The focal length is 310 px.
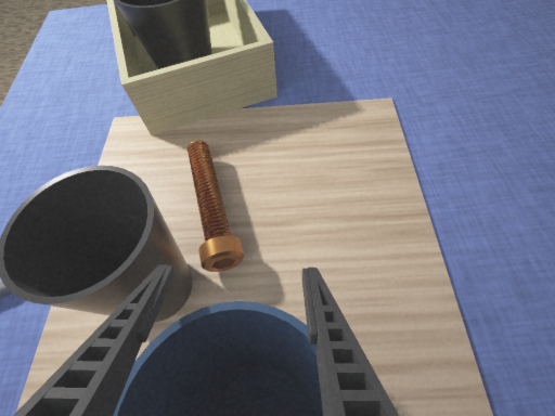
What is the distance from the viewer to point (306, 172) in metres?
0.278

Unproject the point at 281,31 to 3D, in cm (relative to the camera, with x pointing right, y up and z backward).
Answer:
(0.5, 22.3, -39.5)

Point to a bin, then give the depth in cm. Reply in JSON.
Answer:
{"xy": [202, 77], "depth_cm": 28.2}

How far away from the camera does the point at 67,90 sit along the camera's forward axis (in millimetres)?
362

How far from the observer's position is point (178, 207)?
26.8 cm

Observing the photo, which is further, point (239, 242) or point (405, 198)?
point (405, 198)

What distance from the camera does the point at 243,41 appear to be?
369 mm

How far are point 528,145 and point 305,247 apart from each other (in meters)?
0.225

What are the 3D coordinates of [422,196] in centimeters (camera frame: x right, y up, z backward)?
(12.0, 0.9, -25.9)

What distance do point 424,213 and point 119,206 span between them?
222mm

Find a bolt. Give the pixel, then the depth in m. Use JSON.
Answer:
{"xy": [213, 213], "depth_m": 0.233}

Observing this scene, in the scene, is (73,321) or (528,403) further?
(73,321)

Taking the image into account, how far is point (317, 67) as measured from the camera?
1.165 feet

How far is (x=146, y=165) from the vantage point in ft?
0.965

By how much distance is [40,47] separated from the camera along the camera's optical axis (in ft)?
1.351

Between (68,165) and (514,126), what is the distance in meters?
0.427

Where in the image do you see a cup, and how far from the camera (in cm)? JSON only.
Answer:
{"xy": [90, 244], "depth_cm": 19.6}

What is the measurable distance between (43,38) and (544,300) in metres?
0.614

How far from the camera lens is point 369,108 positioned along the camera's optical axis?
1.030 ft
